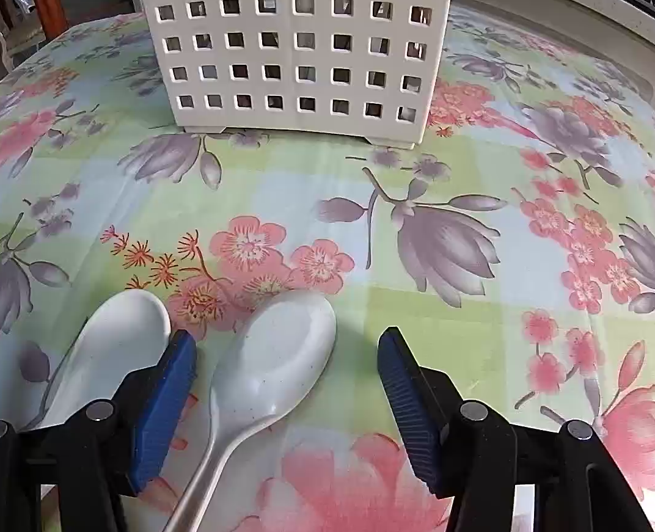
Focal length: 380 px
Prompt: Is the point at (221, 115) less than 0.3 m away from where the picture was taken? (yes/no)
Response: Yes

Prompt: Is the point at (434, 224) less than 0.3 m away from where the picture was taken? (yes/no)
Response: Yes

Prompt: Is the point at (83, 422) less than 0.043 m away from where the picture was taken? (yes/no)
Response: No

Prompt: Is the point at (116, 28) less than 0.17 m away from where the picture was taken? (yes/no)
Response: No

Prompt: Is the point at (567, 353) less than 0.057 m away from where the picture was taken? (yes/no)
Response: No

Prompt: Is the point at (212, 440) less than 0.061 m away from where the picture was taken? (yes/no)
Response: No

